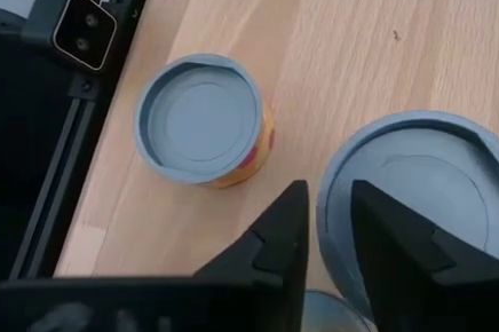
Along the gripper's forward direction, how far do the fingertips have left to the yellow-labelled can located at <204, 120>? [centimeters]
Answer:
8.0 cm
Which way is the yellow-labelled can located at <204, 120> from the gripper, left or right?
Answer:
Left
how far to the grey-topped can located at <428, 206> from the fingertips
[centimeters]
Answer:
2.8 cm
